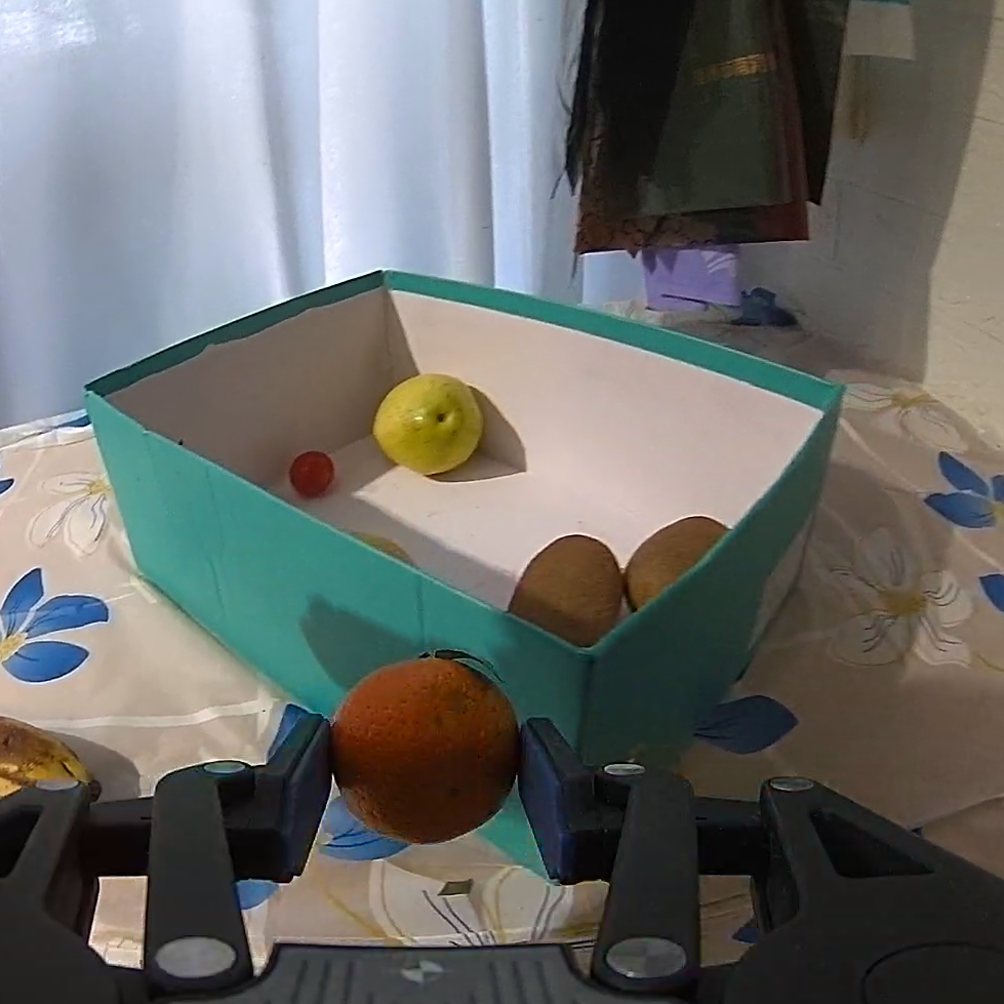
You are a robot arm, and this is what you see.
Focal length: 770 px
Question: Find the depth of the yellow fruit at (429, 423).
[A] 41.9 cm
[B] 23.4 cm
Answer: A

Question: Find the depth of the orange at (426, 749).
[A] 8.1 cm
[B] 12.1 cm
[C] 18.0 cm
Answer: B

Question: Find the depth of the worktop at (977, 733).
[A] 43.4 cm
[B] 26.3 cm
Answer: B

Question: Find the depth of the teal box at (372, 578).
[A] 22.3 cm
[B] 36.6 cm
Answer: A

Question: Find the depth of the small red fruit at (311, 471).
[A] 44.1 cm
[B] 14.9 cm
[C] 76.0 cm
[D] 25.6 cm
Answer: A

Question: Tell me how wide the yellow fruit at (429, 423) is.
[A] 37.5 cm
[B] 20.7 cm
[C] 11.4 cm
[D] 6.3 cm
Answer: D

